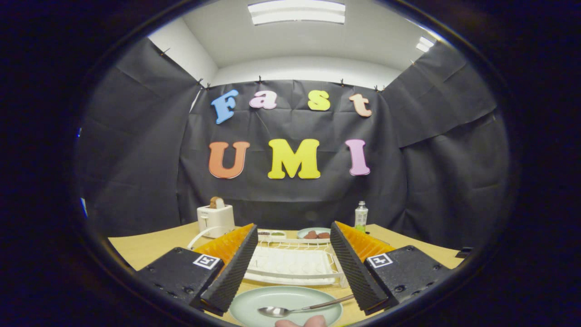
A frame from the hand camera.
The distance from the camera to the bottle located at (361, 217) is 0.572 m.
The camera is separated from the white dish rack located at (292, 265) by 0.349 m.
Between the toaster located at (215, 218) and the white dish rack located at (292, 265), the distance is 0.382 m.
In this image, the depth of the toaster located at (215, 218) is roughly 0.517 m.
Along the camera's viewing axis, the spot at pixel (333, 137) is 1.058 m out.
The range from the camera to the spot at pixel (329, 153) is 1.024 m.
The distance from the camera to the spot at pixel (323, 103) is 1.116 m.
From the look of it, the spot at pixel (289, 169) is 0.992 m from the camera.
